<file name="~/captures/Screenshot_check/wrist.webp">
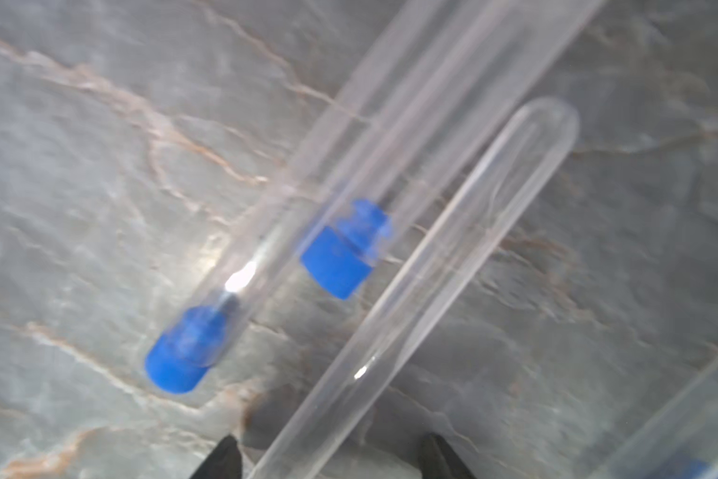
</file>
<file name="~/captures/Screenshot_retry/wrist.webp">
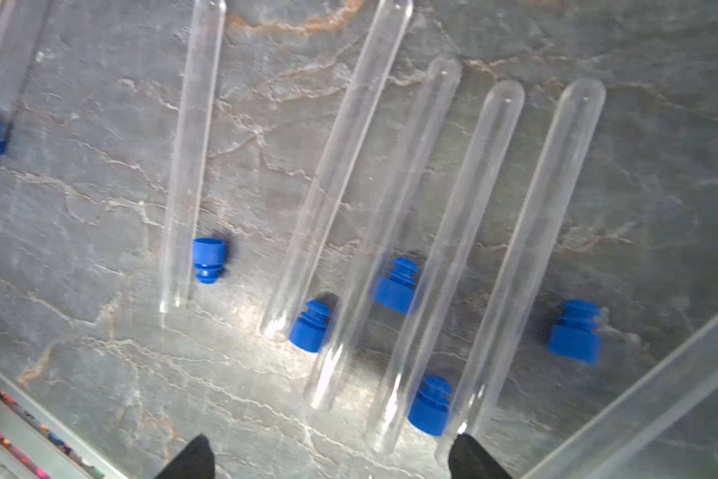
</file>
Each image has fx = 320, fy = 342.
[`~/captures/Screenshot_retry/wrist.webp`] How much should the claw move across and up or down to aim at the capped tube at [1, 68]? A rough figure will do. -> You'd go 0.21 m left and 0.11 m up.
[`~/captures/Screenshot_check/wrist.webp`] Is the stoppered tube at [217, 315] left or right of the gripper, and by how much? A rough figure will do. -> Best guess: 0.03 m left.
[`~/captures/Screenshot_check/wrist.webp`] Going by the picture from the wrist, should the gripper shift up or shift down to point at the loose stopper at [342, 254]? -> Move up in the image.
